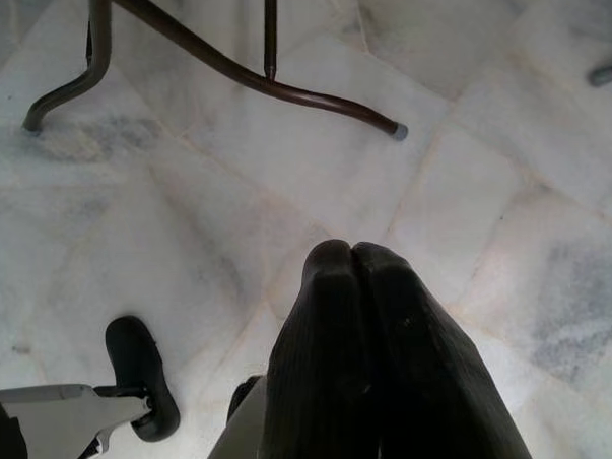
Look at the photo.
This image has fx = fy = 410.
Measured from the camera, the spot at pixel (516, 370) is 24 inches away.
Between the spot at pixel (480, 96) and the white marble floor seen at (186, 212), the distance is 20 inches.
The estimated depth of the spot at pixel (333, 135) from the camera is 26 inches.
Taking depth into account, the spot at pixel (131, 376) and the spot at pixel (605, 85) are 34 inches apart.
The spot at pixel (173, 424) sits 24 inches from the camera.
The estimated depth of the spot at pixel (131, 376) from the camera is 23 inches.
